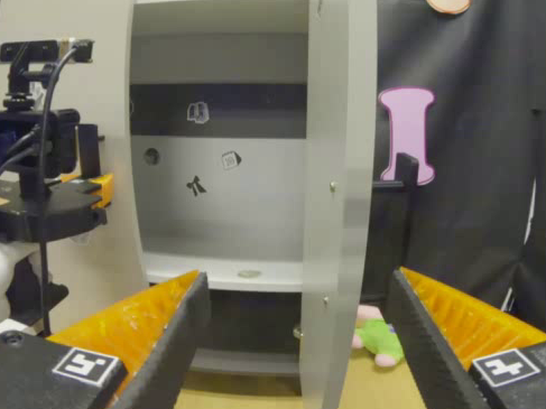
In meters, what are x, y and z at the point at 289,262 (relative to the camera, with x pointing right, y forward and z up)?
(0.022, 0.491, -0.093)

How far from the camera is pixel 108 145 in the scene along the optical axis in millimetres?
320

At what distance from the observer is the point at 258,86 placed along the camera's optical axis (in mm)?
522

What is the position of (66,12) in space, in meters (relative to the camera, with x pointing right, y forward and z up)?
(-0.225, 0.278, 0.212)

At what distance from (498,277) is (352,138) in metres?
0.702

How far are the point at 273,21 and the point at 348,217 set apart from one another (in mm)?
359

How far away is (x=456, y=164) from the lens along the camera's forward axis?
548 millimetres

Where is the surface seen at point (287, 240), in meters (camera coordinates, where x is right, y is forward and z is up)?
(0.024, 0.610, -0.071)

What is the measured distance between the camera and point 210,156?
56.3cm

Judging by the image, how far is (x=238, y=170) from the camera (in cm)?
57.1

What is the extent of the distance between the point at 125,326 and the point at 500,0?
73.0 cm

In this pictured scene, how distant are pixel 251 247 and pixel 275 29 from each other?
378 mm

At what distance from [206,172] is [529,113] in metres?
0.595

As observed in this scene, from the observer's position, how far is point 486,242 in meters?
0.602

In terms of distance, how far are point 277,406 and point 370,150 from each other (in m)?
0.508

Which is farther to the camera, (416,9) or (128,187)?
(416,9)

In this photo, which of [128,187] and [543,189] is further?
[543,189]

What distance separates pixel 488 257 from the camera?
2.015 feet

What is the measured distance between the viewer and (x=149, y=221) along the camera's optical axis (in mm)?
607

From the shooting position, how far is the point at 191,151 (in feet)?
1.838

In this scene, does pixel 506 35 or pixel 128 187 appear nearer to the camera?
pixel 128 187
